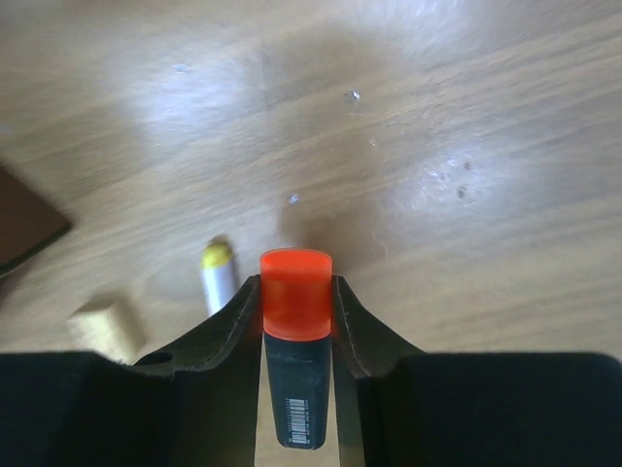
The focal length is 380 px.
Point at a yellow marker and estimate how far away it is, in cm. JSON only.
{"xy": [221, 282], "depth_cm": 17.5}
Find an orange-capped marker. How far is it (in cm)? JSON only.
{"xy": [296, 276], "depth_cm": 13.0}
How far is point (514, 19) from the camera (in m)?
0.132
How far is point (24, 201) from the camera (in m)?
0.164
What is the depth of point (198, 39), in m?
0.143
